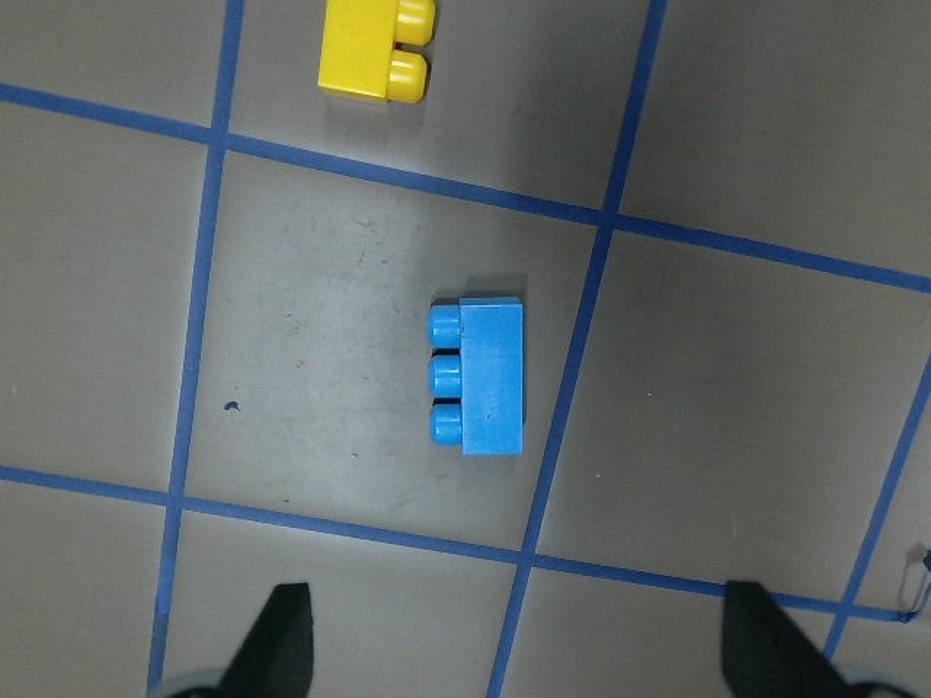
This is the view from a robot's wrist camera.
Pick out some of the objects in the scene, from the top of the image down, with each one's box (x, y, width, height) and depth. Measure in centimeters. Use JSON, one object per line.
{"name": "yellow toy brick", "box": [319, 0, 117, 103], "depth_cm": 36.7}
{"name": "blue toy brick", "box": [428, 298, 96, 157], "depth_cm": 40.9}

